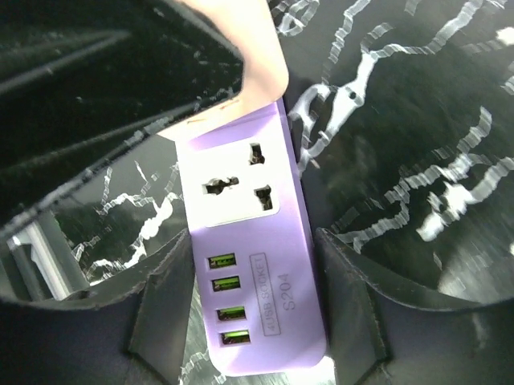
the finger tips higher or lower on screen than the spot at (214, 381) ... Higher.
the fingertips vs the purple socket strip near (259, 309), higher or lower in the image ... Higher.
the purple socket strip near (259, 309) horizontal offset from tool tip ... Right by 1 mm.
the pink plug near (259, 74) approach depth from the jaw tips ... 15 mm.
